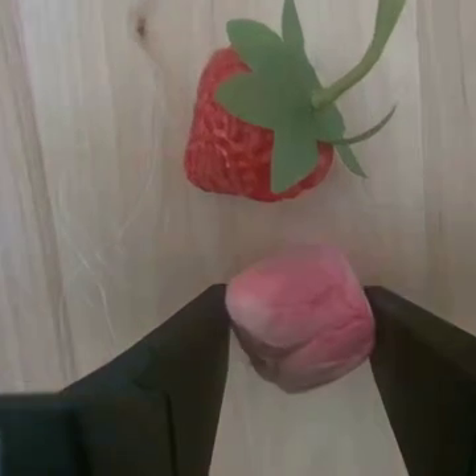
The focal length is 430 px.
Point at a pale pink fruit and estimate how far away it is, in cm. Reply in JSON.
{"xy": [300, 332], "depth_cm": 9.1}
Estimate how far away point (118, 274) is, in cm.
11.3
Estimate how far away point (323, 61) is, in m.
0.103
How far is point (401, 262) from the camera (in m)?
0.108
